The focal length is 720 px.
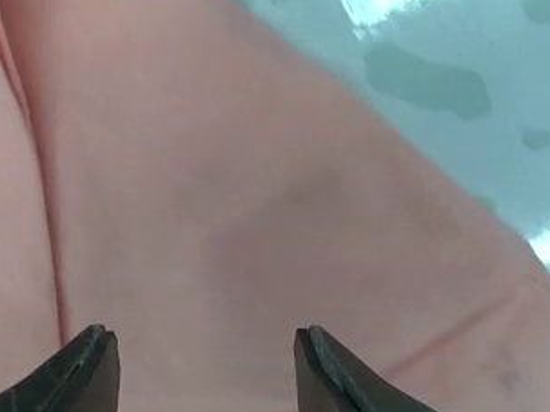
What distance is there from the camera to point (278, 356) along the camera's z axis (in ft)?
0.63

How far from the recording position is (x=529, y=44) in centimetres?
17.5

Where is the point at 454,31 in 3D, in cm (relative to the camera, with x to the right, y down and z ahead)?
(4.2, -4.1, 17.5)

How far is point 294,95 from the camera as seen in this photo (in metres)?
0.18

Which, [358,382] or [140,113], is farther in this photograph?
[140,113]

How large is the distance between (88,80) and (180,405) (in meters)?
0.09

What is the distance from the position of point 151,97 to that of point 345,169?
0.05 meters

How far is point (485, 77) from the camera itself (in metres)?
0.18

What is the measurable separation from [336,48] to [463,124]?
0.118 ft

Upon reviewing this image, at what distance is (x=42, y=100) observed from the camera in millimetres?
179

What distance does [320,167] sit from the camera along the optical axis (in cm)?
18.2

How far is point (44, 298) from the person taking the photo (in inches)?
7.45

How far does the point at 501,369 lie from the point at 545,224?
0.04 m

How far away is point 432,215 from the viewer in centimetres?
18.4

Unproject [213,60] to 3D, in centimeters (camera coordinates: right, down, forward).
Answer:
(-1.5, -3.5, 17.7)

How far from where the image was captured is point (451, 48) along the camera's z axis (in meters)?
0.18

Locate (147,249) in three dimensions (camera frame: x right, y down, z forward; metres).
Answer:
(-0.034, 0.012, 0.186)

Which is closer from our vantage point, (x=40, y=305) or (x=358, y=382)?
(x=358, y=382)

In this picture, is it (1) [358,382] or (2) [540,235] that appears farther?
(2) [540,235]
